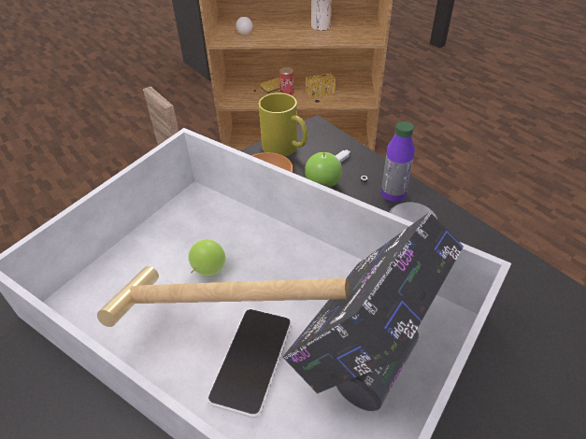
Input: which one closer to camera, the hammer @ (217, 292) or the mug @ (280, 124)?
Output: hammer
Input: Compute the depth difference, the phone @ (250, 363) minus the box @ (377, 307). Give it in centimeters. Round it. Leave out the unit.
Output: 17
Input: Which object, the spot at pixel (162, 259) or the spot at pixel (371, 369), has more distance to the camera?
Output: spot at pixel (162, 259)
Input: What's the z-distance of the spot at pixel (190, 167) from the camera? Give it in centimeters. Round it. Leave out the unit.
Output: 94
